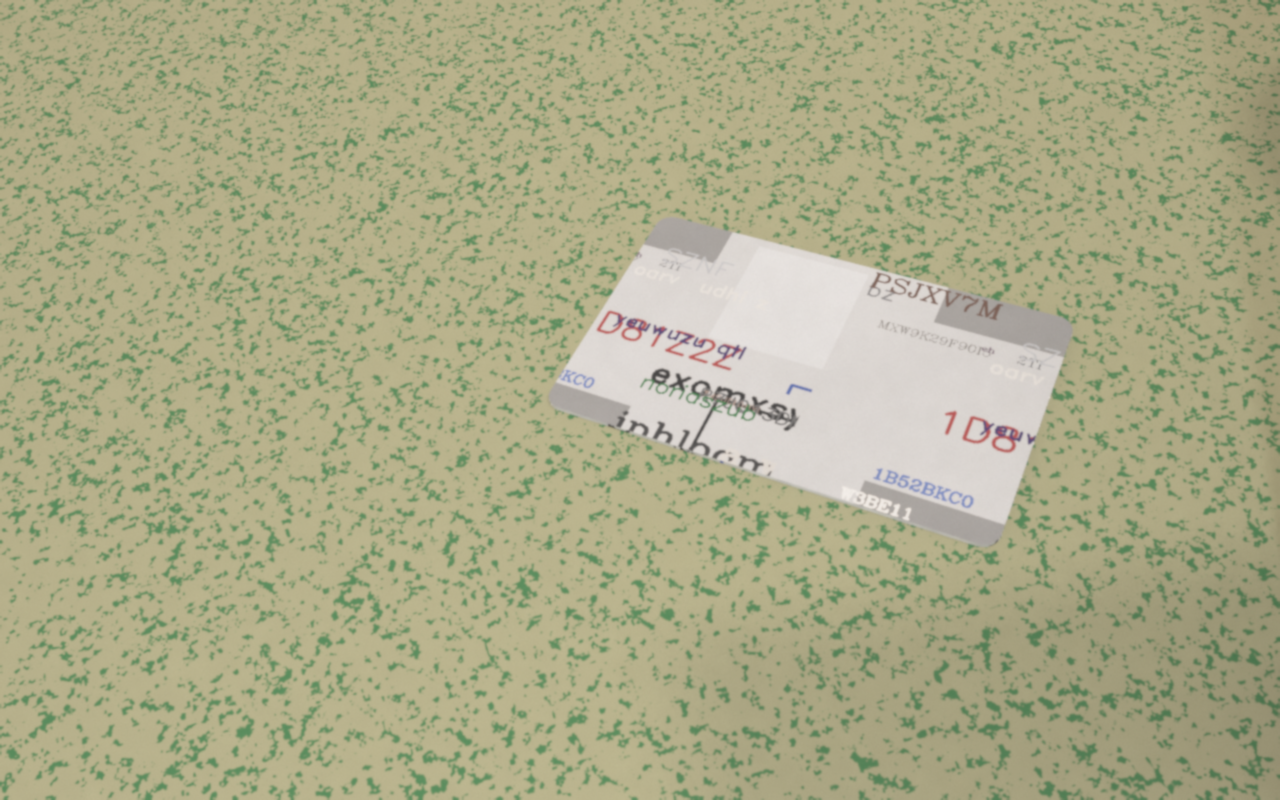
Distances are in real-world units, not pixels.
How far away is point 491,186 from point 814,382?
90 millimetres

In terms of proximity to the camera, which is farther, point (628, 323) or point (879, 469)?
point (628, 323)

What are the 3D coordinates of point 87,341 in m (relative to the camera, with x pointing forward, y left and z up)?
(0.262, 0.114, 0.012)

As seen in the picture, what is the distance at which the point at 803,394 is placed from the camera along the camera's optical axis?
0.234 metres

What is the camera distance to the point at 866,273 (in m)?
0.252

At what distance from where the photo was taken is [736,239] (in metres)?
0.261

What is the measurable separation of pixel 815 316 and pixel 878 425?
0.094 feet

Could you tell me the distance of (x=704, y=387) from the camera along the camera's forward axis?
0.238 m

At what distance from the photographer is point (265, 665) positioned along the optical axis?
21.1 centimetres

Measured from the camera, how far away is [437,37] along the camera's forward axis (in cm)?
31.6

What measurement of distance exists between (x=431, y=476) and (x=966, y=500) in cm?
9.5

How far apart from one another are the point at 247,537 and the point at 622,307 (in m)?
0.083

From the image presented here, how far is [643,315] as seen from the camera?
250 mm

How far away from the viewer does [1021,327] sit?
0.239 meters

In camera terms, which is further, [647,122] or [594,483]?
[647,122]

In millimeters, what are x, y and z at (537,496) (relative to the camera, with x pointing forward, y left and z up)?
(227, 18, -17)
